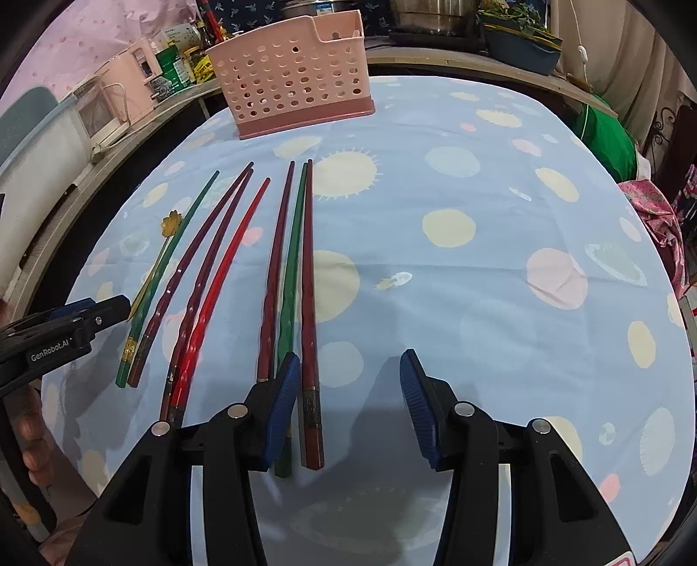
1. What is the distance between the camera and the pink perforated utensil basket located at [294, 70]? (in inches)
8.8 inches
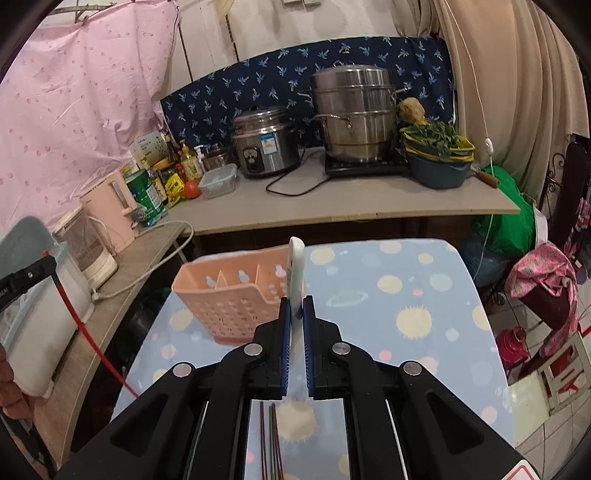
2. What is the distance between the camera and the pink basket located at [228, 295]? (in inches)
11.1 inches
